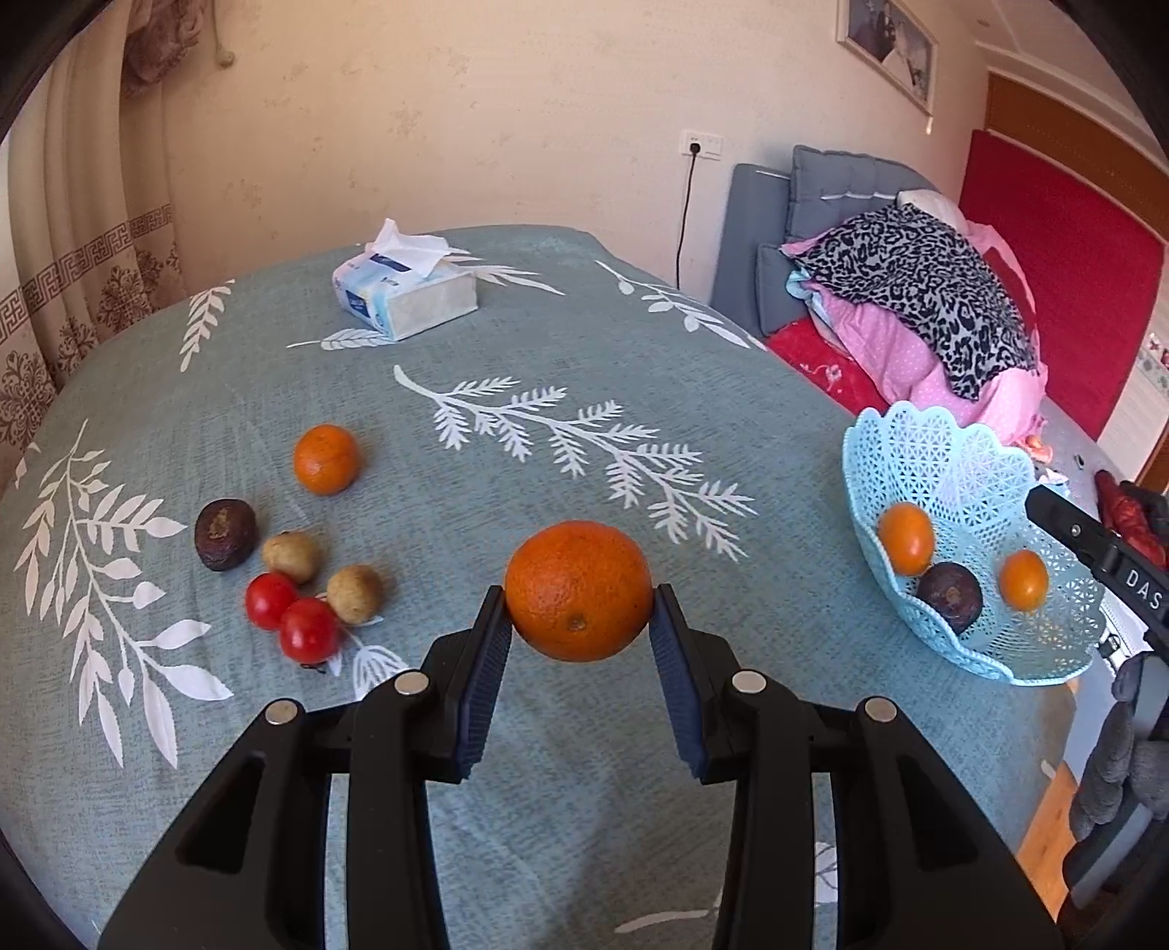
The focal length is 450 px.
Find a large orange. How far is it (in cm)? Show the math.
Pixel: (578, 585)
Edges: (510, 614), (648, 568)
Apparent size = sqrt((648 - 510)^2 + (614 - 568)^2) = 145 px
True size: about 3.7 cm
Depth = focal length * true size / apparent size = 450 * 3.7 / 145 = 11.5 cm
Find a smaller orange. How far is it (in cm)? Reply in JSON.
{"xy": [326, 457], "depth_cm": 21.5}
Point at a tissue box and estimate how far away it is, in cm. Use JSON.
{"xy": [375, 288], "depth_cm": 32.5}
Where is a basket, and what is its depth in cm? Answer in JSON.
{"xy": [907, 453], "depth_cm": 25.4}
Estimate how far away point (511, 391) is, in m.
0.307
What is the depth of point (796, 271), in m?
1.256
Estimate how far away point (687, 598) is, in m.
0.203
